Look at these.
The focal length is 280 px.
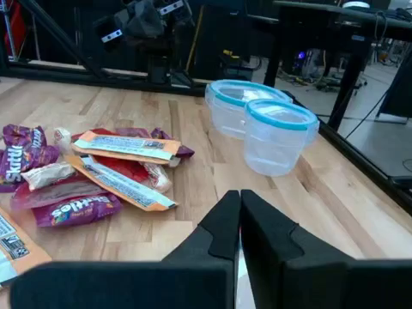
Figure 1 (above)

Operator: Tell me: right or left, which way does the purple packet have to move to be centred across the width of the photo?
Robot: Right
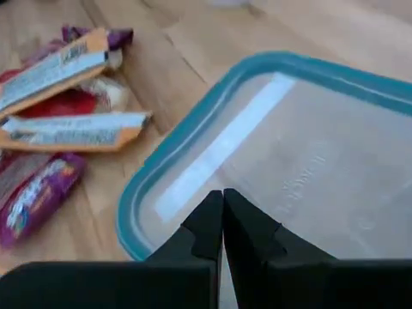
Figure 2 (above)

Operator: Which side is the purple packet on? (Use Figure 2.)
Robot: Left
